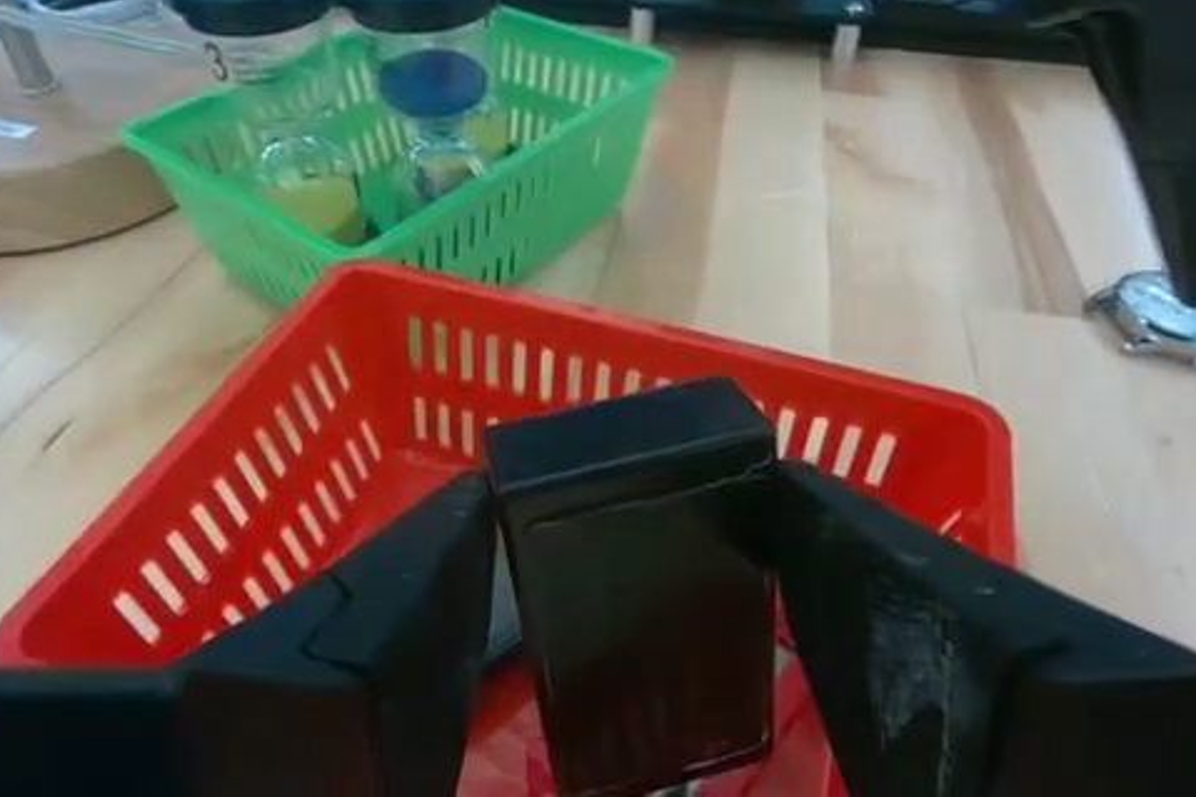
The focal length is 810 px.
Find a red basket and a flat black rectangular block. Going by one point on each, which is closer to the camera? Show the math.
Red basket: at (338, 336), depth ≈ 19.4 cm
Flat black rectangular block: at (622, 550), depth ≈ 9.6 cm
Compare the depths: 9.6 < 19.4
Closer to the camera: flat black rectangular block
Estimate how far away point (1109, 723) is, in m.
0.049
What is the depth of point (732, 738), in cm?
11.0
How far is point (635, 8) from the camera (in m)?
0.430
